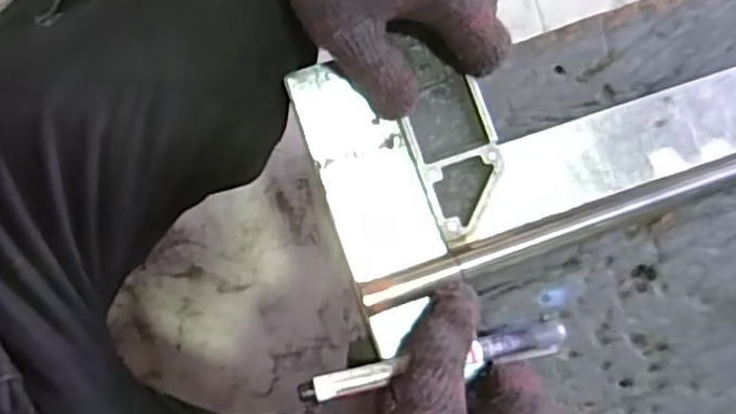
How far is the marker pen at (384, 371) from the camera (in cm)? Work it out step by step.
Opposite edges: (300, 400), (566, 331)
Physical size across the view ~ 13.6 cm
Size in pixels = sqrt((566 - 300)**2 + (400 - 331)**2) = 275 px
Focal length ~ 690 px
Distance = focal length * physical size / size in pixels = 690 * 13.6 / 275 = 34.1 cm
